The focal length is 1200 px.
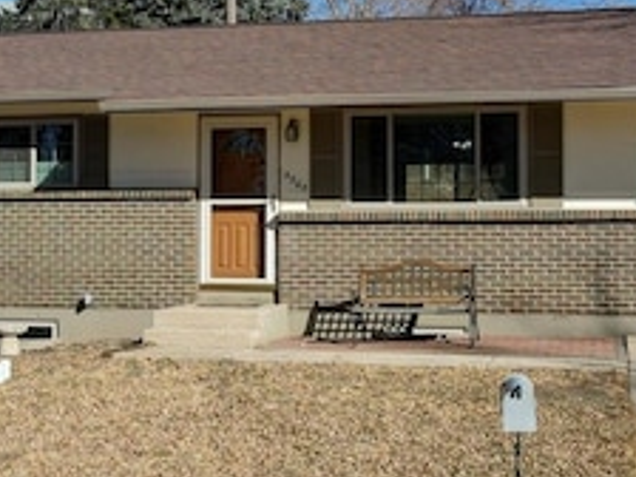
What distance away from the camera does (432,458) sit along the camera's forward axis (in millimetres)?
7578

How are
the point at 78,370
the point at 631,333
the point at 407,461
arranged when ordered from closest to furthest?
the point at 407,461 → the point at 78,370 → the point at 631,333

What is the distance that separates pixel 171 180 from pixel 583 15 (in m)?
6.46

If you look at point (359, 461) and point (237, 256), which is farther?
point (237, 256)

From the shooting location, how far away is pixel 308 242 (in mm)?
14378

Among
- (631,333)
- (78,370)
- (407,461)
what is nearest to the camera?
(407,461)

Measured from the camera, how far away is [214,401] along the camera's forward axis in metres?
9.37

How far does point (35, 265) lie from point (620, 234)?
7044mm

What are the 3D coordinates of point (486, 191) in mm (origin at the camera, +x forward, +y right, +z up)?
(14298, 1993, 560)

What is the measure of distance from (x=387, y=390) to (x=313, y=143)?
560 cm

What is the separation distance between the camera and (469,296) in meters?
13.4

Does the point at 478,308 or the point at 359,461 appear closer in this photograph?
the point at 359,461

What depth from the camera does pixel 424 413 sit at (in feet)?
28.9

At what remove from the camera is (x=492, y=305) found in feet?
44.8

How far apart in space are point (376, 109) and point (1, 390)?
6.19 metres

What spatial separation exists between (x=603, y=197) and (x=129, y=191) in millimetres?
5677

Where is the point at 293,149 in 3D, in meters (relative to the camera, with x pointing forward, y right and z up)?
(14.79, -0.30, 1.11)

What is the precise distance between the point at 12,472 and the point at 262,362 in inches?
152

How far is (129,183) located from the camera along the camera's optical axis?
50.2 ft

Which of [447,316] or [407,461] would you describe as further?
[447,316]

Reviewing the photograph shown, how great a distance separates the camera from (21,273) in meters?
15.0

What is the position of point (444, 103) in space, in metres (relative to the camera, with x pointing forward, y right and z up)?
(14.00, 1.47, 1.57)

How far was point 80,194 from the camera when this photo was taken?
1482 centimetres
